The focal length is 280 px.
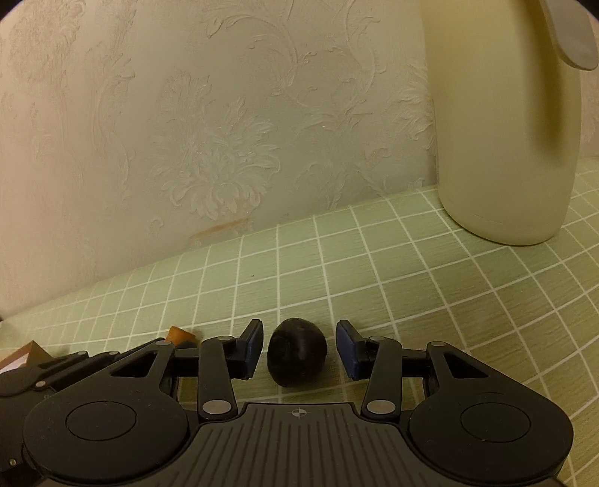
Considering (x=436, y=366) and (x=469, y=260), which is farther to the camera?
(x=469, y=260)

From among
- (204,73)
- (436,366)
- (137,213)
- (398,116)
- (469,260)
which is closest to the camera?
(436,366)

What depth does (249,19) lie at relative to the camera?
0.578 ft

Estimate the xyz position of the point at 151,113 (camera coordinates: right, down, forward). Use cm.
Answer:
(-14.6, -14.3, 22.3)

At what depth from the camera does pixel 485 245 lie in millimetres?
186

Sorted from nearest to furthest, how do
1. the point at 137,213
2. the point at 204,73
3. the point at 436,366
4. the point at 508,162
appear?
1. the point at 436,366
2. the point at 508,162
3. the point at 204,73
4. the point at 137,213

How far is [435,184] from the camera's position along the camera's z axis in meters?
0.28

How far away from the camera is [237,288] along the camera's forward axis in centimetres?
23.3

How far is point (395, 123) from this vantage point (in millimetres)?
244

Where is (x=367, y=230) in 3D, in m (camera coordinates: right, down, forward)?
(0.060, -0.024, 0.241)

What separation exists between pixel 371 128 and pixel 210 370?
25.5cm

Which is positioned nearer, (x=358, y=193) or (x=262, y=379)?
(x=262, y=379)

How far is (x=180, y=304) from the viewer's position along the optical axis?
23.9cm

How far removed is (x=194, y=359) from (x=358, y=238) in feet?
0.60

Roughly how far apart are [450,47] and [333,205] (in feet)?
0.67

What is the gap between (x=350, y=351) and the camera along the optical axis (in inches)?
4.05

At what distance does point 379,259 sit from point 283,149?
0.464 ft

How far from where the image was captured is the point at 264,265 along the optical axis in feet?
0.80

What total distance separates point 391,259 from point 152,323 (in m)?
0.22

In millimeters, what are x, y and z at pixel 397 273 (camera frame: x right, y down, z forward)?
(71, 11, 196)

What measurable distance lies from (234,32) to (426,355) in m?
0.27

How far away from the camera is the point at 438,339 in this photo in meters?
0.15

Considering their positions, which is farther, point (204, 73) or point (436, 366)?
point (204, 73)
